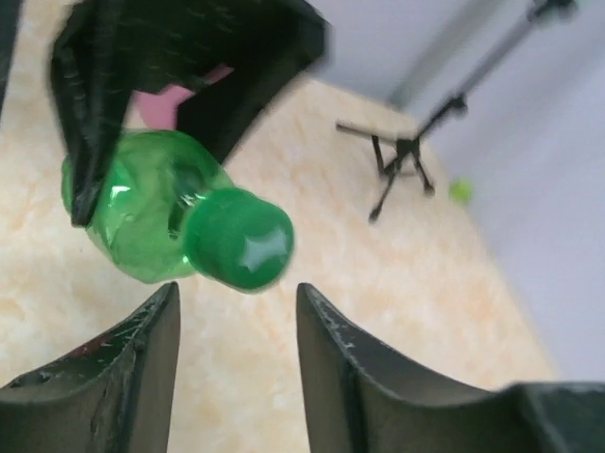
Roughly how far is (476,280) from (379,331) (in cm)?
24.8

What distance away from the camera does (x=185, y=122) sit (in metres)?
0.232

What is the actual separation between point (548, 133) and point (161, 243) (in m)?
0.716

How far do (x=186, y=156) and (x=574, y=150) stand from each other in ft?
2.211

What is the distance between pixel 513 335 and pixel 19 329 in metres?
0.607

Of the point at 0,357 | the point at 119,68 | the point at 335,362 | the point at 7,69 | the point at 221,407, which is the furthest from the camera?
the point at 7,69

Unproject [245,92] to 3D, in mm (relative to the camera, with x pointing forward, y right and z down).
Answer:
(202, -26, -60)

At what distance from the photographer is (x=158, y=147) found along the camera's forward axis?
173 millimetres

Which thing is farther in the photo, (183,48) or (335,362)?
(183,48)

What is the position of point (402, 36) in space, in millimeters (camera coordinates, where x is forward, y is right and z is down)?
(848, 179, -348)

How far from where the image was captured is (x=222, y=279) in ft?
0.446

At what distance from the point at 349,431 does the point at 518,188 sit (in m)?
0.755

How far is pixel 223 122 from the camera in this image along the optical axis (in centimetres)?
20.9

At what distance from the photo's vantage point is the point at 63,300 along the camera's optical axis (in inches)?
12.94

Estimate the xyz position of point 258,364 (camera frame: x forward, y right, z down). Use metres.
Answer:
(0.393, -0.039, 0.122)

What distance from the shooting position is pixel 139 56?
16.7 cm

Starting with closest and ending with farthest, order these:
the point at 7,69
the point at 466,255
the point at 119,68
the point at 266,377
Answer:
the point at 119,68
the point at 266,377
the point at 7,69
the point at 466,255

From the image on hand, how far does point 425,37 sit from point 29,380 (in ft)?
3.012

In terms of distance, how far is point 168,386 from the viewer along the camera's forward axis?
0.357 ft

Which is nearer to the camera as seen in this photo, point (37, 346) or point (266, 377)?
point (37, 346)

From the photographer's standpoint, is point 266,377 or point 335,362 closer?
point 335,362

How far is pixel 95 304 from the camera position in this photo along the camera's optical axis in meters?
0.341

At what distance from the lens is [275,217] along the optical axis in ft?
0.450
